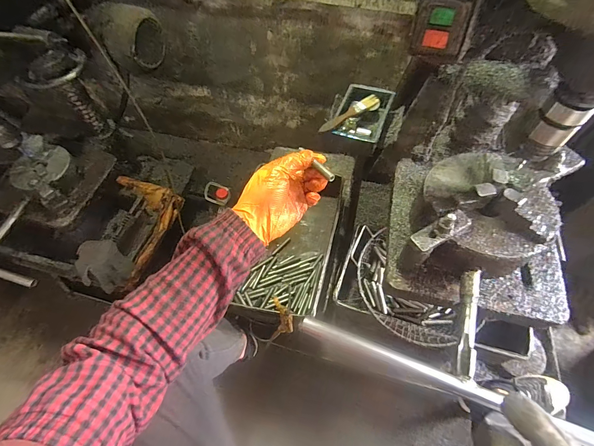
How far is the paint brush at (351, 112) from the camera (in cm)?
61.9
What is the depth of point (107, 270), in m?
0.888
